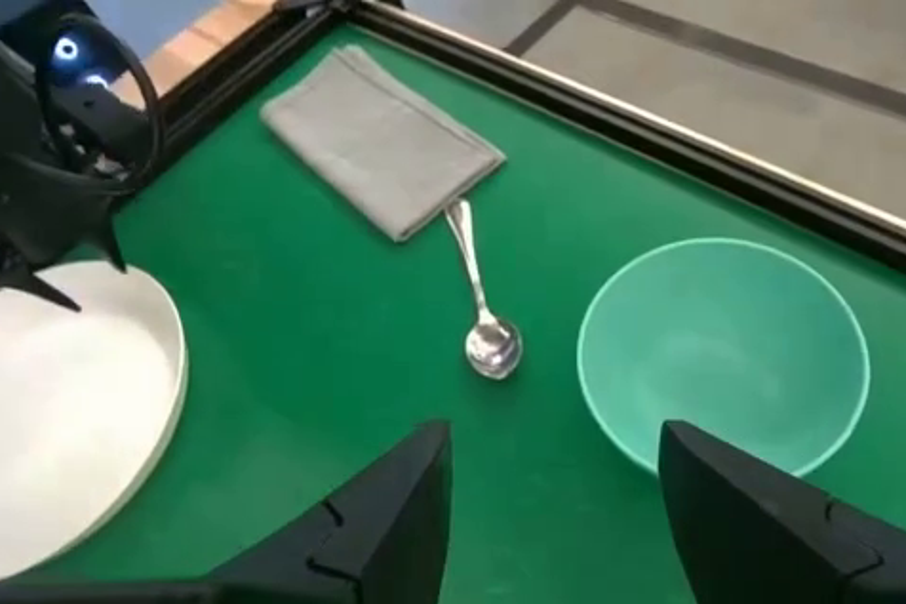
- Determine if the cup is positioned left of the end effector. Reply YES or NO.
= NO.
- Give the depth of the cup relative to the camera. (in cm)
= 37.8
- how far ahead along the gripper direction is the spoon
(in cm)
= 32.2
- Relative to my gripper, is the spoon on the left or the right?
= left
